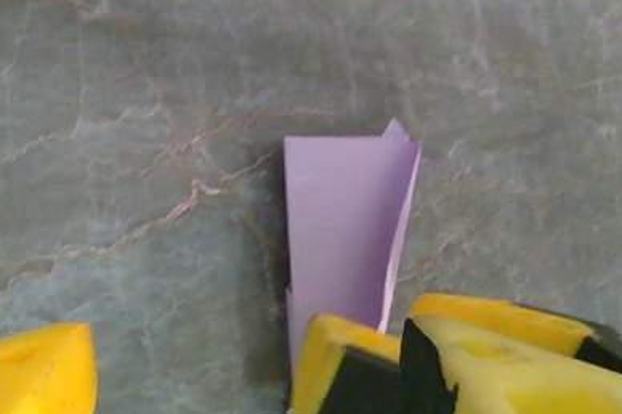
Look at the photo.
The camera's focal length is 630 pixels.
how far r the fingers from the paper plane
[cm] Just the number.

16.5

